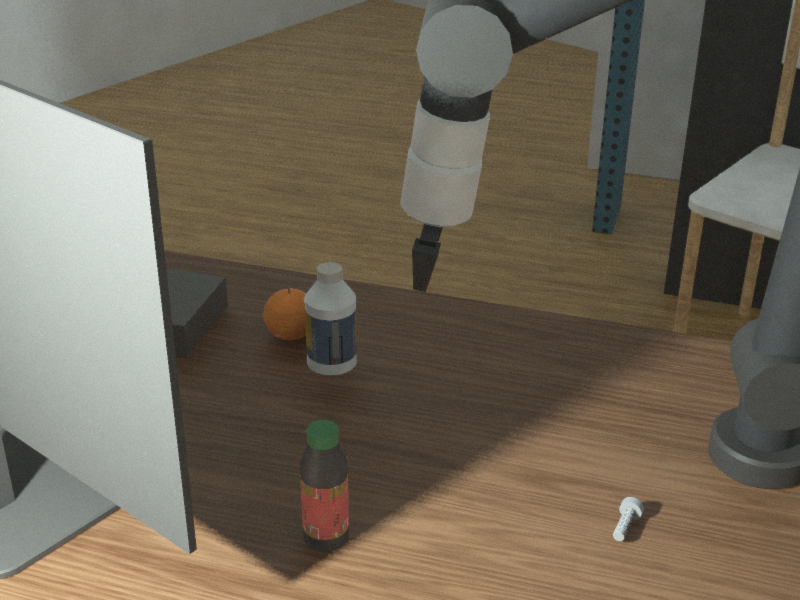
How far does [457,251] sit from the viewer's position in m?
3.220

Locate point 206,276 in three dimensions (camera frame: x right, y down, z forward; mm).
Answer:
(-254, -31, 1519)

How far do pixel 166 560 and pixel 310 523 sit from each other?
145mm

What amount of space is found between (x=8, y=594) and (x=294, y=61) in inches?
145.05

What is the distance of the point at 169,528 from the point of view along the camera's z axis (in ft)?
3.261

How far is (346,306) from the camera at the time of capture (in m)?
1.365

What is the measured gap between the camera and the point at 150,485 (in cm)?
98.6

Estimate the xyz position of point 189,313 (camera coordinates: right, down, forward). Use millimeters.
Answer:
(-261, 17, 1439)

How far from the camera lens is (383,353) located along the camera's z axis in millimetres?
1447

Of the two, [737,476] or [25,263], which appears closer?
[25,263]

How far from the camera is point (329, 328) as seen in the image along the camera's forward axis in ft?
4.497

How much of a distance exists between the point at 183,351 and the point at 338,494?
1.322 feet

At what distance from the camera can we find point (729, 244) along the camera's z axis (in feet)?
9.519

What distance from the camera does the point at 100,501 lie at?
1188mm

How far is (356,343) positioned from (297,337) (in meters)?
0.084

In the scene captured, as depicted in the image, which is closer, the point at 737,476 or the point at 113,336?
the point at 113,336

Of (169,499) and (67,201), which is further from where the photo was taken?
(169,499)

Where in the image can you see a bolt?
(629,514)
